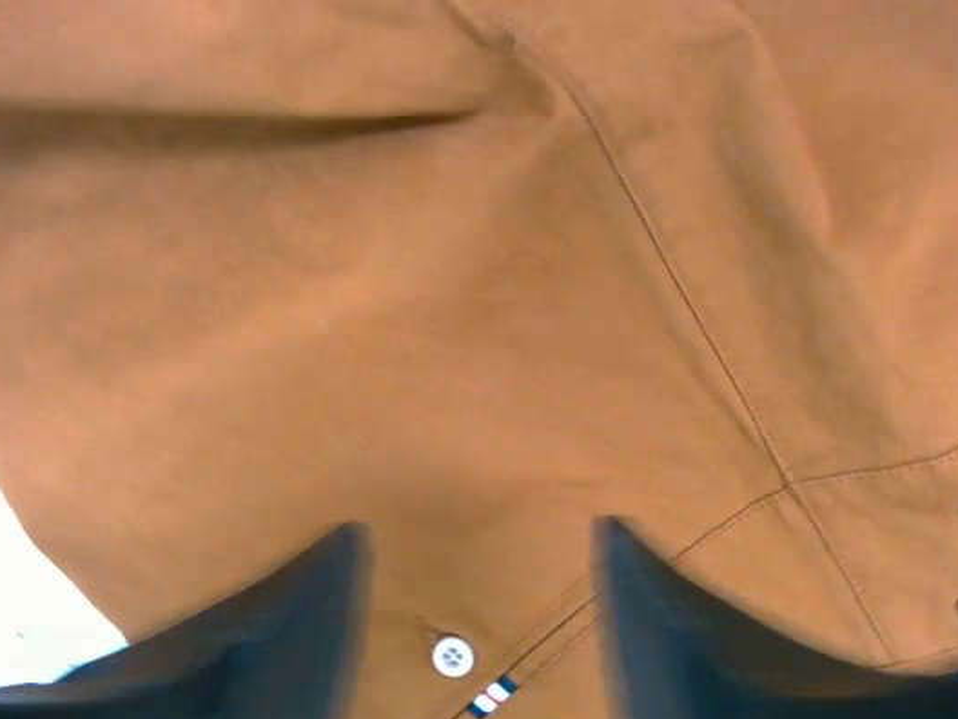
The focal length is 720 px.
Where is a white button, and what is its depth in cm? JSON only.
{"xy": [450, 656], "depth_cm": 26.7}
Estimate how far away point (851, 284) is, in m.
0.229
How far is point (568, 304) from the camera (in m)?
0.242
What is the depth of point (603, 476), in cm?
25.0
